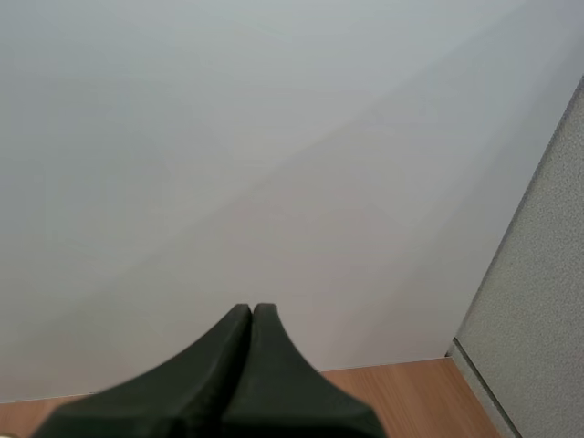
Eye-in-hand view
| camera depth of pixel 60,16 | 28.0 cm. |
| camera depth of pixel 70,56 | 29.6 cm. |
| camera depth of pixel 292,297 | 50.4 cm. |
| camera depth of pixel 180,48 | 30.8 cm. |
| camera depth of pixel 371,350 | 61.2 cm. |
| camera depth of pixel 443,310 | 58.5 cm. |
